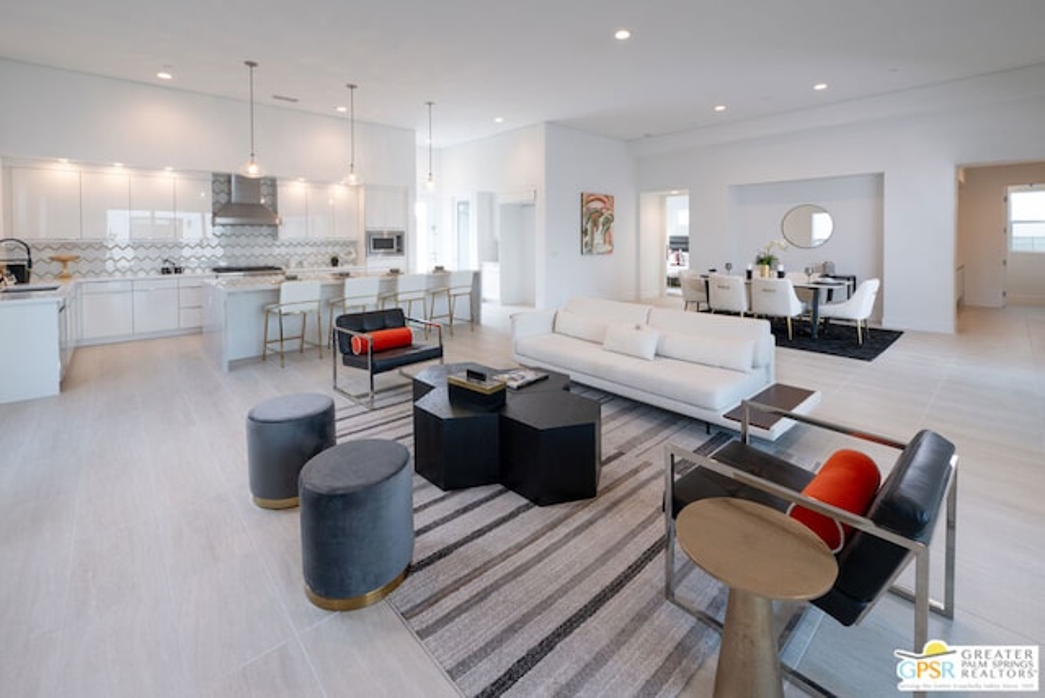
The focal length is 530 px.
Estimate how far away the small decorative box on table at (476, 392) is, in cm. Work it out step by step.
Endpoints: (446, 385), (506, 393)
Actual size ≈ 35.5 cm
Size in the image = √((506 - 446)² + (393 - 385)²) = 61 px
Depth = focal length × actual size / size in the image = 530 × 35.5 / 61 = 308.4 cm
